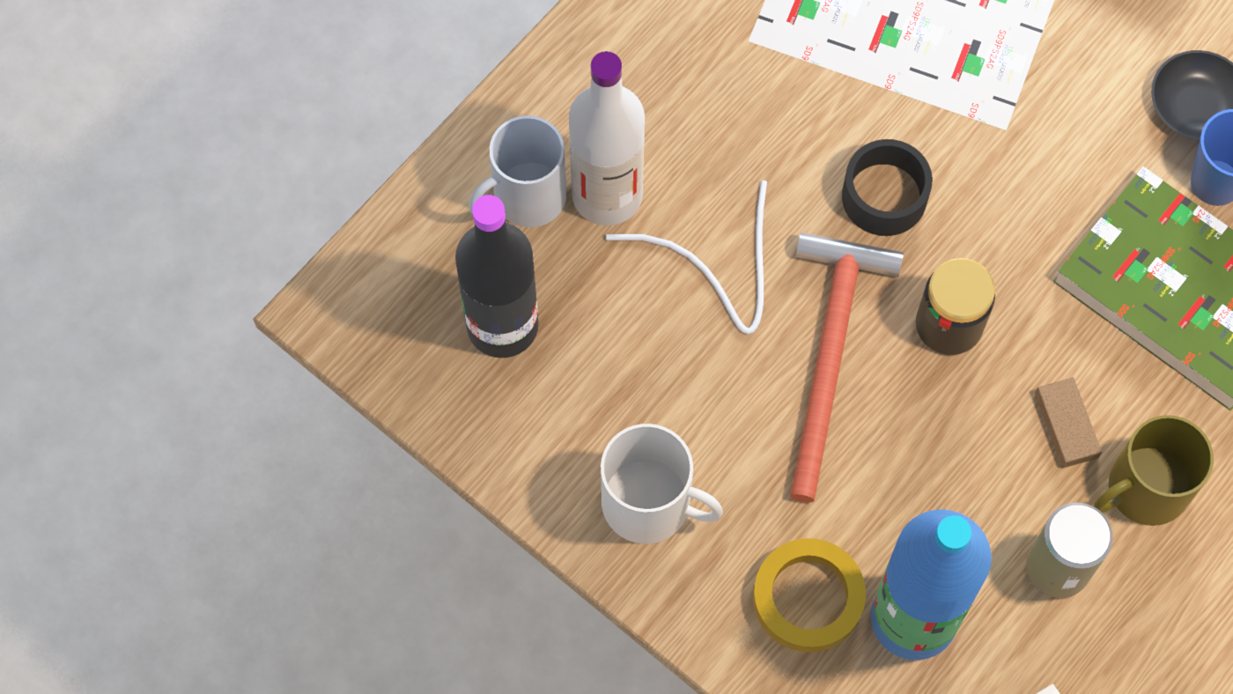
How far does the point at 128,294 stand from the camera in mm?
3537

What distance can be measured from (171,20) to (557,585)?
105.4 centimetres

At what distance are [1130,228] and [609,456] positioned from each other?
2.005 feet

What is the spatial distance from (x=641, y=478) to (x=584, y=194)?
0.303m

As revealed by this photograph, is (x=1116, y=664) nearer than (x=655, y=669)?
Yes

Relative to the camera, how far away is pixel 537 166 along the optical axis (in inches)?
103.54

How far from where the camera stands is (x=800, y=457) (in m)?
2.500

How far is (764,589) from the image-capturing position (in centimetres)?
244.8

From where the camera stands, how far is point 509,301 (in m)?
2.414

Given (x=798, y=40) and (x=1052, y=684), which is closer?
(x=1052, y=684)

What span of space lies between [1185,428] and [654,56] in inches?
27.62

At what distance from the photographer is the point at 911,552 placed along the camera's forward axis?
2221mm

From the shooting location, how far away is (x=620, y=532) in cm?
247.9

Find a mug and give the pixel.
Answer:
[1159,471]

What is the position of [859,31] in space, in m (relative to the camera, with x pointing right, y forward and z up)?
(0.266, 2.691, 0.347)

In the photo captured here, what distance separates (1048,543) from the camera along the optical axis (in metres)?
2.365

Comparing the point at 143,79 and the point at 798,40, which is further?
the point at 143,79

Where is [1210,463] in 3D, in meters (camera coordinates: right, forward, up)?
(0.585, 2.412, -0.115)
